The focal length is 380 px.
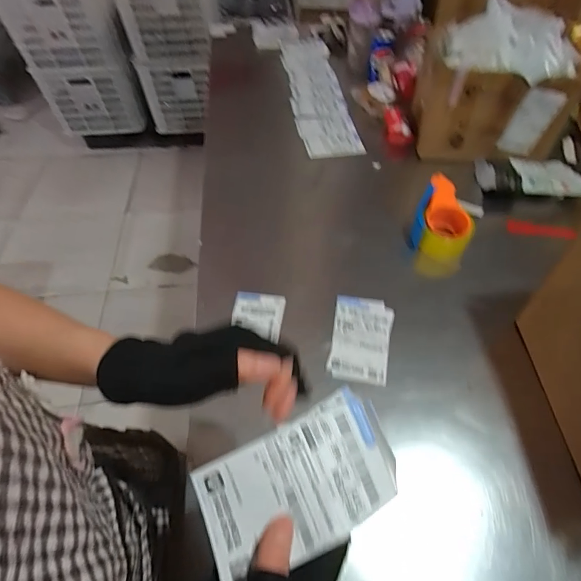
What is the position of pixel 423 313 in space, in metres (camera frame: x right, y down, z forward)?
(0.228, 0.041, 0.624)

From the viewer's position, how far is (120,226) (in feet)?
6.237

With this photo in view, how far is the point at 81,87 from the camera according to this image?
5.961 ft

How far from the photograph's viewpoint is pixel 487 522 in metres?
0.438

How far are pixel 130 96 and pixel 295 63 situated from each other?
1102 mm

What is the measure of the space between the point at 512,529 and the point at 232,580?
1.234 feet

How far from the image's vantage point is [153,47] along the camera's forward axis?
1712mm

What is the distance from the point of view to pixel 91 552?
0.242m

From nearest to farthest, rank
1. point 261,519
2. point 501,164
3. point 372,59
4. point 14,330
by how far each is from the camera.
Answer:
point 261,519
point 14,330
point 501,164
point 372,59

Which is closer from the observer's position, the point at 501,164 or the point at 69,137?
the point at 501,164

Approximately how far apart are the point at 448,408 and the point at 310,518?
0.334m

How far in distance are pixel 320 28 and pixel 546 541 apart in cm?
131.9

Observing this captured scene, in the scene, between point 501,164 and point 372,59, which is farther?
point 372,59

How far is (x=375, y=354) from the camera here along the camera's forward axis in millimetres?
551

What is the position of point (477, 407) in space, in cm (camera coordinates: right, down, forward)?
(25.6, 16.0, 49.1)

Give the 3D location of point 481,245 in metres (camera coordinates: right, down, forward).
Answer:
(0.380, -0.087, 0.726)

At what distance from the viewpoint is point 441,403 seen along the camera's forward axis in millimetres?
509

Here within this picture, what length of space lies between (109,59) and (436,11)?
1.419m

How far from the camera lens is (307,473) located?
0.252 metres

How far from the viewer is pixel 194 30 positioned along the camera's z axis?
64.57 inches

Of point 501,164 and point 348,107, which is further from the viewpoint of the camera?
point 348,107

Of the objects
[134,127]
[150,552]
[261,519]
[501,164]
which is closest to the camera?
[261,519]

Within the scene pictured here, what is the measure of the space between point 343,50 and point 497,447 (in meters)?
1.143
